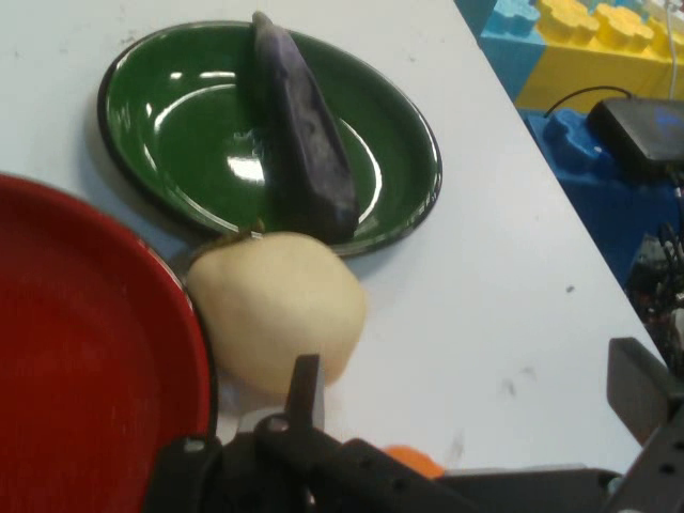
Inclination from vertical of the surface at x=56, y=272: 64°
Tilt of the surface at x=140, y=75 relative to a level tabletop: 54°
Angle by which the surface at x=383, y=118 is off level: 41°
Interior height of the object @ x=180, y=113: 31 millimeters
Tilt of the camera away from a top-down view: 44°
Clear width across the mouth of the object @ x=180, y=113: 210 millimeters
